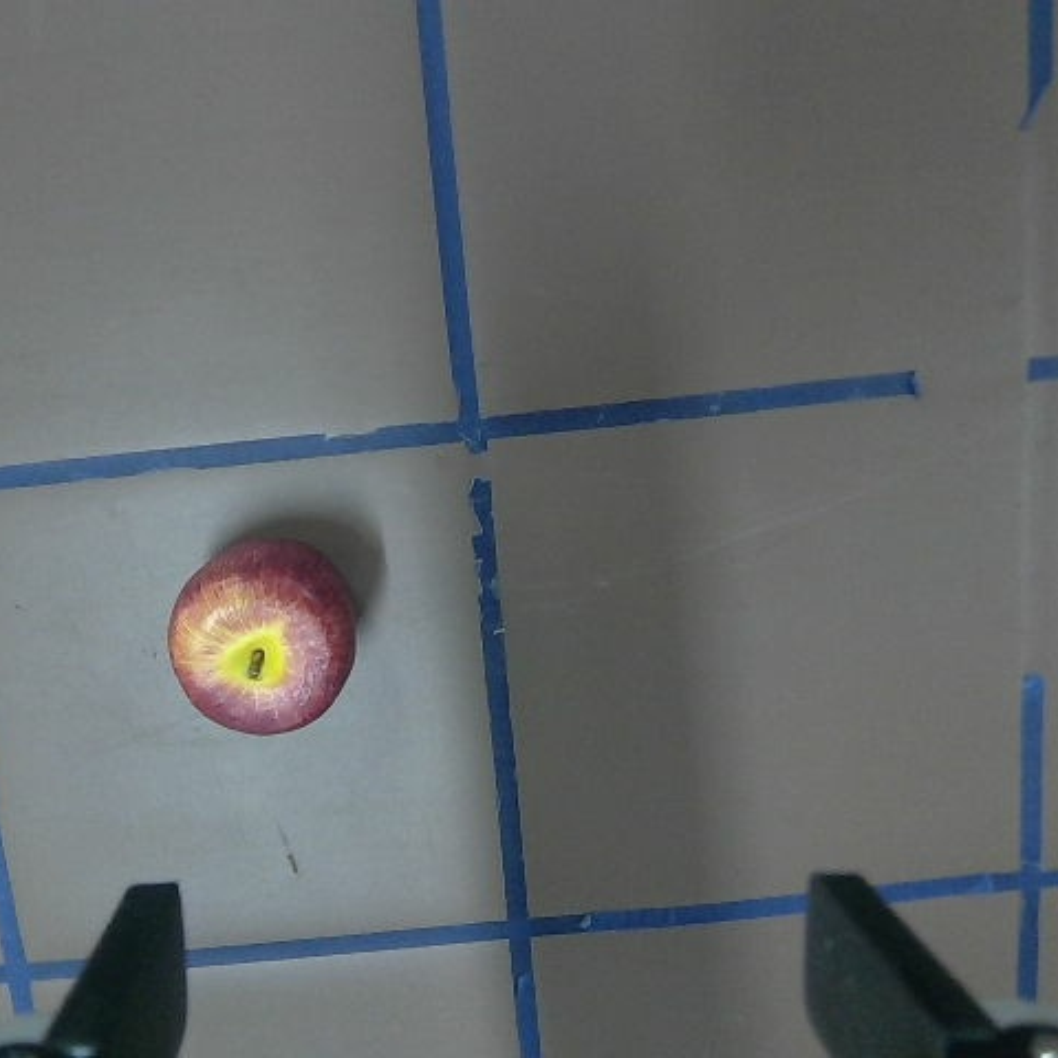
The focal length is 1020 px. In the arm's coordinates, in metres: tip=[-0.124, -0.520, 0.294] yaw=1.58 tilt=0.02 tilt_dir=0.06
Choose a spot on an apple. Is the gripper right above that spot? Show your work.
Apple: at (263, 618)
Where the gripper would land: (441, 572)
Gap right in the picture: about -0.070 m
Gap up in the picture: about -0.004 m
Picture right, in the arm's axes = (cos(yaw), sin(yaw)) = (cos(1.58), sin(1.58)) = (-0.009, 1.000)
Picture up, in the arm's axes = (-sin(yaw), cos(yaw)) = (-1.000, -0.009)
Move = gap right * picture right + gap up * picture up = -0.070 * (-0.009, 1.000) + (-0.004) * (-1.000, -0.009) = (0.005, -0.070) m
Target = tip + move = (-0.124, -0.520) + (0.005, -0.070) = (-0.119, -0.590) m
Length of the move = sqrt(0.005^2 + (-0.070)^2) = 0.070 m
Lined up (within 0.02 m)? 0.070 >= 0.02, so no
